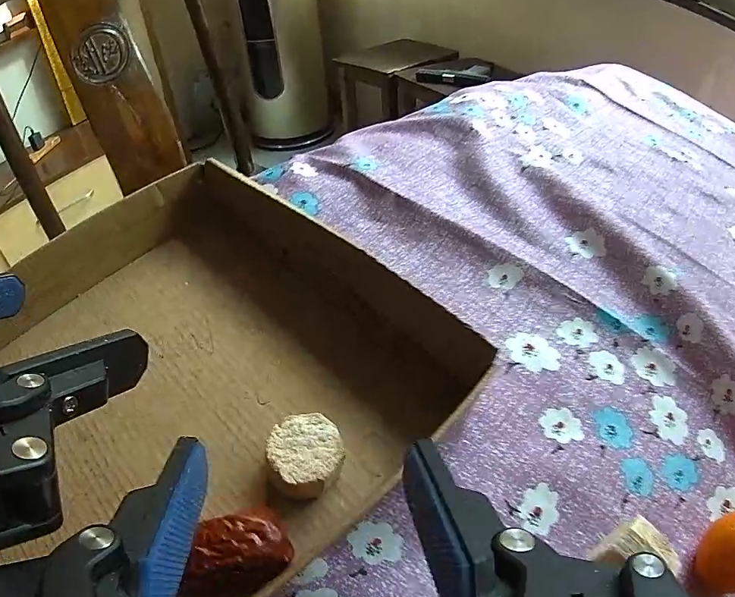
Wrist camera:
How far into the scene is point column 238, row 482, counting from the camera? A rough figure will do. 17 cm
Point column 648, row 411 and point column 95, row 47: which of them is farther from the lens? point column 95, row 47
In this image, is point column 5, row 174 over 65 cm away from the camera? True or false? true
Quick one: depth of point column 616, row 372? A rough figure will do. 21 cm
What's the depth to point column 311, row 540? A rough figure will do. 15 cm
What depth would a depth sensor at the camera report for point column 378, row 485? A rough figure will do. 17 cm
